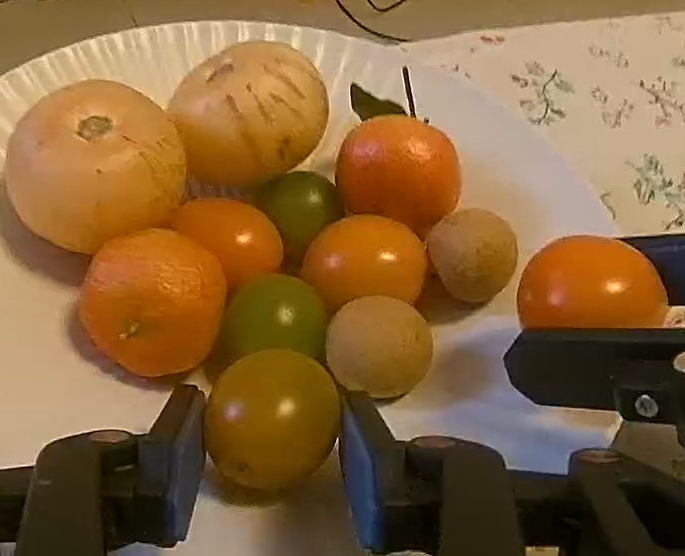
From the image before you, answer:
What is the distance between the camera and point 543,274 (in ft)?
0.55

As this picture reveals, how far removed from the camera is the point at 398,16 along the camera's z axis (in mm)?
1034

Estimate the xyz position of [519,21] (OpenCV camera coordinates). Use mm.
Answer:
(277, -389, 1079)

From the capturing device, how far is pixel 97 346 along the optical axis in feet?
0.60

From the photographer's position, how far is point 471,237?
205 mm

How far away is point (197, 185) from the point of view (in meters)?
0.22

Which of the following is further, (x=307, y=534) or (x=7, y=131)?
(x=7, y=131)

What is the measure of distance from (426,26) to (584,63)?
2.332 ft

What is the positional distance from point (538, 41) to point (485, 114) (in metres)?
0.14

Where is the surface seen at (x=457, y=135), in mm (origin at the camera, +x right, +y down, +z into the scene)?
(40, -49, 253)

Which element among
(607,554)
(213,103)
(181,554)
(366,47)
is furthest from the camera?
(366,47)

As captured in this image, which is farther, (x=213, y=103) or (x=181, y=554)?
(x=213, y=103)

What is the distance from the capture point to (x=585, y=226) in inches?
8.67

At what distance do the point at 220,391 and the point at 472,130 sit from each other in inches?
5.73

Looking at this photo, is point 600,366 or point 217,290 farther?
point 217,290

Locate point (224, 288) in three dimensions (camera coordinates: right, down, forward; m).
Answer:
(-0.031, 0.003, 0.192)

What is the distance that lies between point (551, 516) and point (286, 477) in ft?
0.21

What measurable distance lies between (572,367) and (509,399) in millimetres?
36

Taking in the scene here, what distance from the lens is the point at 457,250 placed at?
205 millimetres

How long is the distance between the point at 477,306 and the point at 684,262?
66 mm

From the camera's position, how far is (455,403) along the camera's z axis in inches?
7.52

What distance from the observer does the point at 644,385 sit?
133mm

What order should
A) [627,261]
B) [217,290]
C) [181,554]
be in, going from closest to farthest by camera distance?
1. [181,554]
2. [627,261]
3. [217,290]
